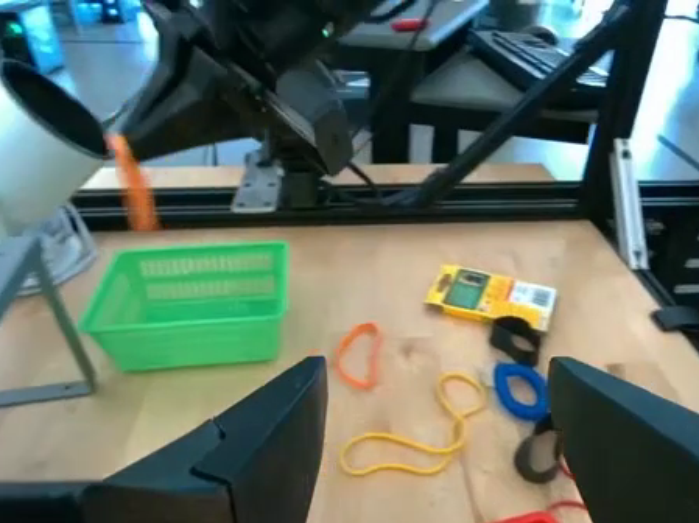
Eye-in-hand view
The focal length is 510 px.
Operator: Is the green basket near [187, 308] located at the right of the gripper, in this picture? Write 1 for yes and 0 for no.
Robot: 0
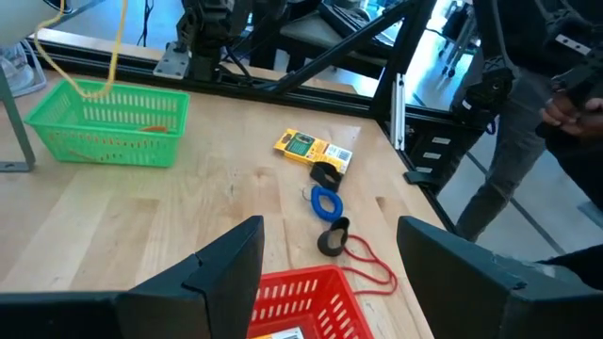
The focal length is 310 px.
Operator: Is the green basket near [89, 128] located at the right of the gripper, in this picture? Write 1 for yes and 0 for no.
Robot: 0
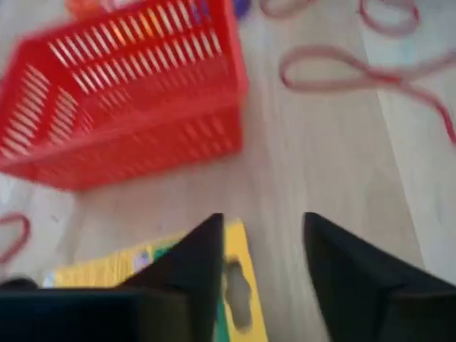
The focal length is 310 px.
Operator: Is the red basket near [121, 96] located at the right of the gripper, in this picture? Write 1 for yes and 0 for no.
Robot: 0
